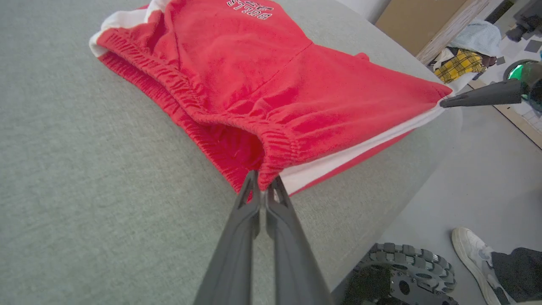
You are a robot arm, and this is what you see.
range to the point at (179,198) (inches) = 5.8
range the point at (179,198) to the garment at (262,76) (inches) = 5.4
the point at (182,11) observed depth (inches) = 8.8
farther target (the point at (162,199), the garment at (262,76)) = garment at (262,76)
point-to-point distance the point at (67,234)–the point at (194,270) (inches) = 3.0
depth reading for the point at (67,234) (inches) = 4.5
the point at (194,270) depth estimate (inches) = 5.2
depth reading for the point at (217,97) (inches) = 7.2
